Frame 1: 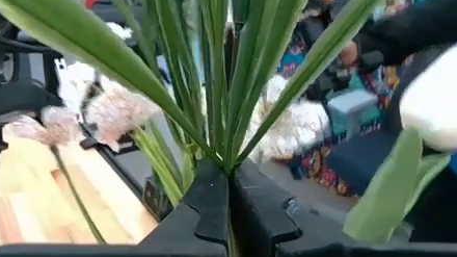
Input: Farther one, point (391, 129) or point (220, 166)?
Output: Point (391, 129)
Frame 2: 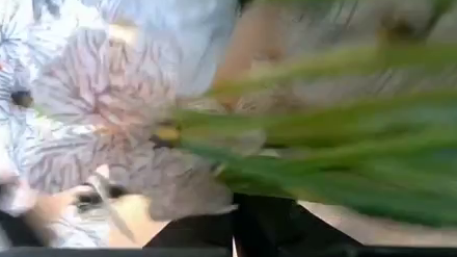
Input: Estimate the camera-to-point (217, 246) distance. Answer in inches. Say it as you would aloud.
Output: Two inches
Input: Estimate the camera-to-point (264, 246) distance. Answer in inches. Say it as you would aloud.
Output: Three inches
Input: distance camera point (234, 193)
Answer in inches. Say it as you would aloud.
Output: Three inches
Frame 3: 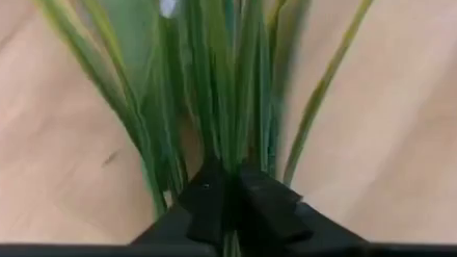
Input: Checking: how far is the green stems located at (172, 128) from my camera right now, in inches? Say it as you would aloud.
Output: Five inches
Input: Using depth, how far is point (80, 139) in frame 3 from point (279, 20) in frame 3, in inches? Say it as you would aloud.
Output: Three inches
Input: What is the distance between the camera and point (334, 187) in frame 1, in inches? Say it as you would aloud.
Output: Eighty-two inches
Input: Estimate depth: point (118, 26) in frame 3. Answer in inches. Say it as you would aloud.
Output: Five inches
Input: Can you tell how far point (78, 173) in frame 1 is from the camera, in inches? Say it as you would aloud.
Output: Twenty-one inches
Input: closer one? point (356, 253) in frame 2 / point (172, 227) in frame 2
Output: Point (356, 253) in frame 2
